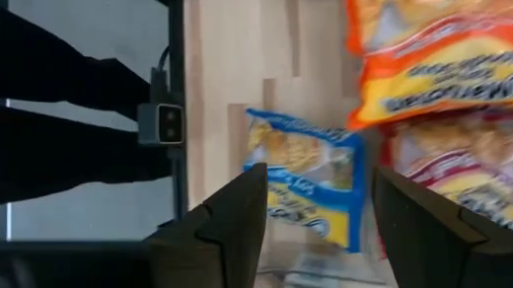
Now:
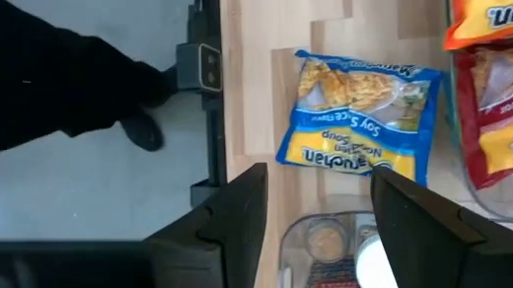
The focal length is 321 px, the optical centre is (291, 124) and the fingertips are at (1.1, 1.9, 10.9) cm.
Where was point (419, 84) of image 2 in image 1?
[345, 150]
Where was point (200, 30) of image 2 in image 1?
[160, 89]
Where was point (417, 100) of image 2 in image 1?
[343, 165]
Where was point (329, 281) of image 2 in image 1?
out of view
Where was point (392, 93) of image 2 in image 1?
[320, 157]
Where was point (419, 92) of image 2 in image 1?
[346, 157]
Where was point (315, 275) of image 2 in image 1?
out of view
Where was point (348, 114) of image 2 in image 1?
[285, 173]
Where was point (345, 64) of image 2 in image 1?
[288, 123]
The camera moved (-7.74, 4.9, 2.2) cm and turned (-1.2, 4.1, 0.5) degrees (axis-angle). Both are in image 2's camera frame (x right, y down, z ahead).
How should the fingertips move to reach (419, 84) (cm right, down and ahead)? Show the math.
Same point in image 1: (345, 150)
Lens distortion: small
Corrected for the turn = (345, 150) rotated by (1.2, -4.1, -0.5) degrees = (322, 143)
Shift in x = 322 - 419 = -97 px
Pixels from centre = 322 - 291 = 31 px
Depth = (focal length * move right - pixels from centre * move ahead) / shift = (321 * (-7.74) - 31 * 2.2) / (-97) = (-2484.54 - 68.2) / (-97) = -2552.74 / (-97) = 26.3 cm
Right of the camera = (x - centre x) * depth / focal length = (419 - 291) * 26.3 / 321 = 10.5 cm
Down from the camera = (y - centre y) * depth / focal length = (84 - 124) * 26.3 / 321 = -3.3 cm
From the fingertips = (right, down, depth) - fingertips = (10.5, -3.3, 26.3) - (1.1, 1.9, 10.9) = (9.4, -5.2, 15.4) cm
If I closed now, would that point be between the fingertips? no
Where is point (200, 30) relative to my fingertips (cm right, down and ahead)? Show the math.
Same point in image 1: (160, 89)
Lens distortion: small
Corrected for the turn = (160, 89) rotated by (1.2, -4.1, -0.5) degrees = (132, 82)
Shift in x = 132 - 200 = -68 px
Pixels from centre = 132 - 291 = -159 px
Depth = (focal length * move right - pixels from centre * move ahead) / shift = (321 * (-7.74) - (-159) * 2.2) / (-68) = (-2484.54 - (-349.8)) / (-68) = -2134.74 / (-68) = 31.4 cm
Right of the camera = (x - centre x) * depth / focal length = (200 - 291) * 31.4 / 321 = -8.9 cm
Down from the camera = (y - centre y) * depth / focal length = (30 - 124) * 31.4 / 321 = -9.2 cm
From the fingertips = (right, down, depth) - fingertips = (-8.9, -9.2, 31.4) - (1.1, 1.9, 10.9) = (-10.0, -11.1, 20.5) cm
If I closed now, would that point be between the fingertips? no
